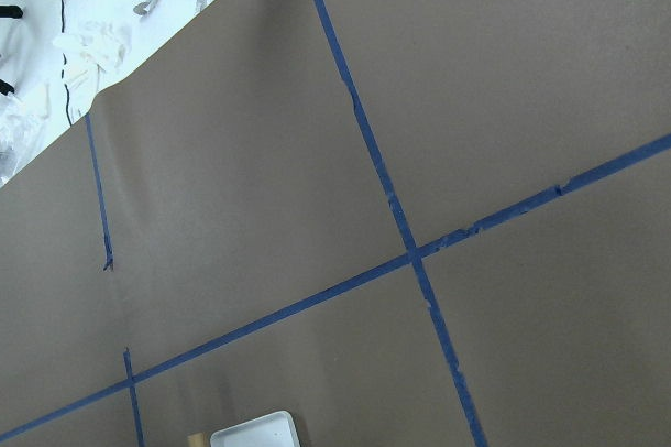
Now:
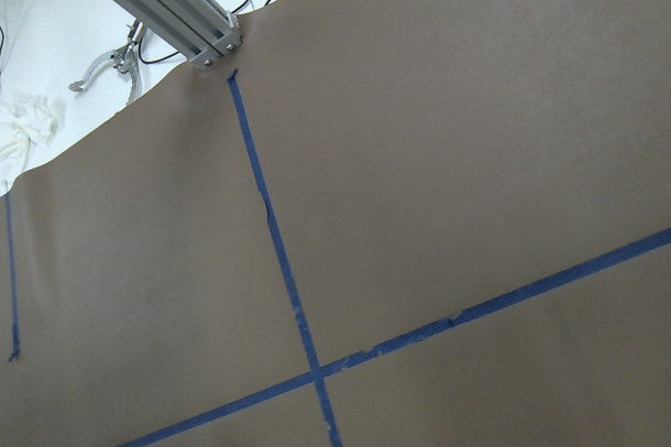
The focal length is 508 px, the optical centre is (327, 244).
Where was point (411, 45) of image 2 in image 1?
out of view
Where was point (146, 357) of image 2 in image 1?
[237, 254]
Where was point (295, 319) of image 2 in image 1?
[388, 204]
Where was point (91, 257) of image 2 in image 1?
[175, 165]
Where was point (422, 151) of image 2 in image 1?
[523, 18]
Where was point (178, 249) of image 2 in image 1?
[263, 148]
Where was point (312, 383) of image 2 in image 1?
[410, 264]
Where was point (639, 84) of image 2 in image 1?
out of view
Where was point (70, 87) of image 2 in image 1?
[135, 10]
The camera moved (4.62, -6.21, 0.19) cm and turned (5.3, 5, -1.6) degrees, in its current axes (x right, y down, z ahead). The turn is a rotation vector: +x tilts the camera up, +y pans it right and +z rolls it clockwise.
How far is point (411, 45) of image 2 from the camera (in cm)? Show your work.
In image 1: out of view, so can't triangulate
Depth by eye ≈ 47.9 cm
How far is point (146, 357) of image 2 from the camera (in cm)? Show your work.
In image 1: (237, 254)
Lens distortion: small
Without the rotation = (237, 254) rotated by (-5.3, -5, 1.6) degrees = (189, 299)
Shift in y = 299 − 357 = -58 px
Pixels from centre = 299 − 244 = 55 px
Depth = (focal length × move down − pixels from centre × move ahead) ÷ shift = (508 × (-6.21) − 55 × 0.19) ÷ (-58) = (-3154.68 − 10.45) ÷ (-58) = -3165.13 ÷ (-58) = 54.6 cm
